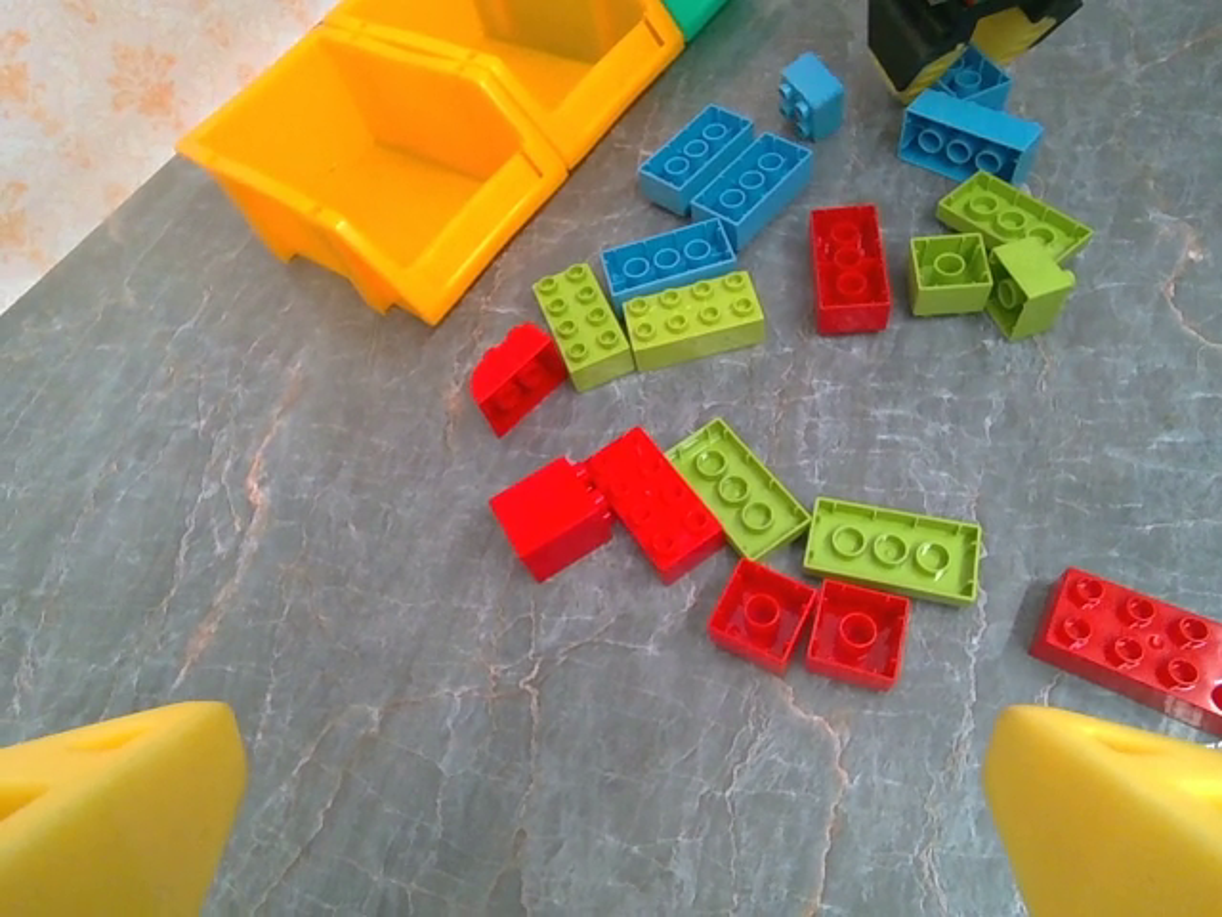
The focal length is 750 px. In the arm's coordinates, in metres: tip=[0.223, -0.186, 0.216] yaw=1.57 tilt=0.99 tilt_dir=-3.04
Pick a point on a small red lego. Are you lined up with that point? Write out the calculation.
Small red lego: at (520, 371)
Going straight down, the gripper lands at: (709, 844)
Error right in the image ≈ -0.072 m
Error up in the image ≈ 0.199 m
Image right, in the arm's axes = (cos(yaw), sin(yaw)) = (cos(1.57), sin(1.57)) = (0.001, 1.000)
Image up, in the arm's axes = (-sin(yaw), cos(yaw)) = (-1.000, 0.001)
Move = error right * image right + error up * image up = -0.072 * (0.001, 1.000) + 0.199 * (-1.000, 0.001) = (-0.199, -0.072) m
Target = tip + move = (0.223, -0.186) + (-0.199, -0.072) = (0.024, -0.258) m
Distance to move = sqrt((-0.199)^2 + (-0.072)^2) = 0.212 m
Lined up (within 0.02 m)? 0.212 >= 0.02, so no
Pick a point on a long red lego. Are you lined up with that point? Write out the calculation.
Long red lego: at (1127, 640)
Going straight down, the gripper lands at: (709, 844)
Error right in the image ≈ 0.150 m
Error up in the image ≈ 0.059 m
Image right, in the arm's axes = (cos(yaw), sin(yaw)) = (cos(1.57), sin(1.57)) = (0.001, 1.000)
Image up, in the arm's axes = (-sin(yaw), cos(yaw)) = (-1.000, 0.001)
Move = error right * image right + error up * image up = 0.150 * (0.001, 1.000) + 0.059 * (-1.000, 0.001) = (-0.059, 0.150) m
Target = tip + move = (0.223, -0.186) + (-0.059, 0.150) = (0.164, -0.036) m
Distance to move = sqrt((-0.059)^2 + 0.150^2) = 0.161 m
Lined up (within 0.02 m)? 0.161 >= 0.02, so no
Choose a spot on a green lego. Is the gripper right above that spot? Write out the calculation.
Green lego: at (892, 549)
Going straight down, the gripper lands at: (709, 844)
Error right in the image ≈ 0.082 m
Error up in the image ≈ 0.105 m
Image right, in the arm's axes = (cos(yaw), sin(yaw)) = (cos(1.57), sin(1.57)) = (0.001, 1.000)
Image up, in the arm's axes = (-sin(yaw), cos(yaw)) = (-1.000, 0.001)
Move = error right * image right + error up * image up = 0.082 * (0.001, 1.000) + 0.105 * (-1.000, 0.001) = (-0.105, 0.082) m
Target = tip + move = (0.223, -0.186) + (-0.105, 0.082) = (0.118, -0.104) m
Distance to move = sqrt((-0.105)^2 + 0.082^2) = 0.133 m
Lined up (within 0.02 m)? 0.133 >= 0.02, so no
